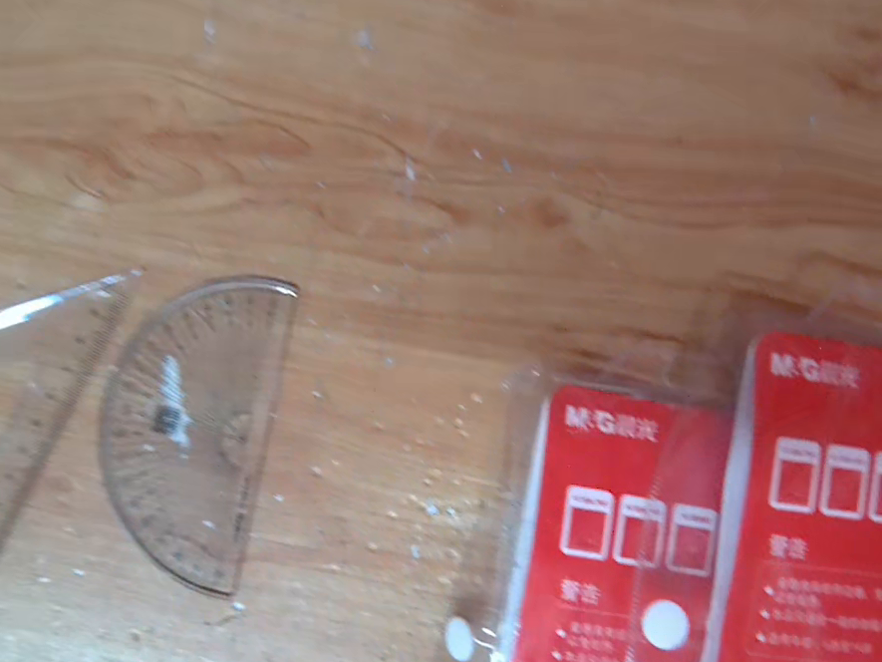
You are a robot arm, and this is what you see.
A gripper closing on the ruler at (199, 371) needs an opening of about 5.7 centimeters.
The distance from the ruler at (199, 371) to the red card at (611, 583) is 14.5 centimeters.
